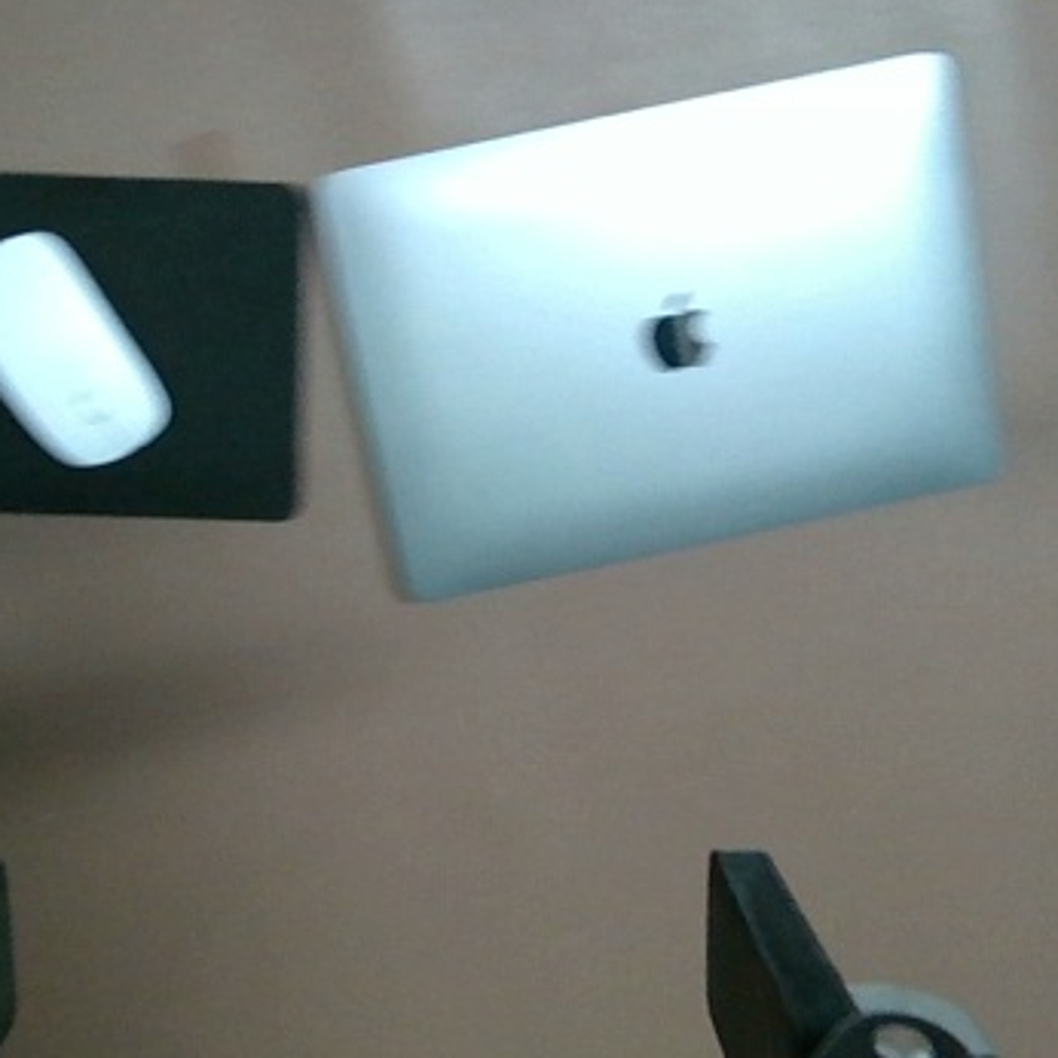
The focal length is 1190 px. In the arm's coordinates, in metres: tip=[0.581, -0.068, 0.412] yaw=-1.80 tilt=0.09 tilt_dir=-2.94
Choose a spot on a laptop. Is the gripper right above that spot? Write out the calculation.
Laptop: at (662, 322)
Where the gripper would land: (386, 422)
Gap right in the image ~ 0.132 m
Gap up in the image ~ 0.044 m
Image right, in the arm's axes = (cos(yaw), sin(yaw)) = (cos(-1.80), sin(-1.80)) = (-0.227, -0.974)
Image up, in the arm's axes = (-sin(yaw), cos(yaw)) = (0.974, -0.227)
Move = gap right * image right + gap up * image up = 0.132 * (-0.227, -0.974) + 0.044 * (0.974, -0.227) = (0.013, -0.139) m
Goal = tip + move = (0.581, -0.068) + (0.013, -0.139) = (0.594, -0.207) m
Distance to move = sqrt(0.013**2 + (-0.139)**2) = 0.140 m
Lined up (within 0.02 m)? 0.140 >= 0.02, so no
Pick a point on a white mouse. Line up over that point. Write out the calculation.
White mouse: at (56, 344)
Where the gripper would land: (386, 422)
Gap right in the image ~ -0.149 m
Gap up in the image ~ 0.043 m
Image right, in the arm's axes = (cos(yaw), sin(yaw)) = (cos(-1.80), sin(-1.80)) = (-0.227, -0.974)
Image up, in the arm's axes = (-sin(yaw), cos(yaw)) = (0.974, -0.227)
Move = gap right * image right + gap up * image up = -0.149 * (-0.227, -0.974) + 0.043 * (0.974, -0.227) = (0.076, 0.135) m
Goal = tip + move = (0.581, -0.068) + (0.076, 0.135) = (0.657, 0.067) m
Distance to move = sqrt(0.076**2 + 0.135**2) = 0.155 m
Lined up already (within 0.02 m)? 0.155 >= 0.02, so no
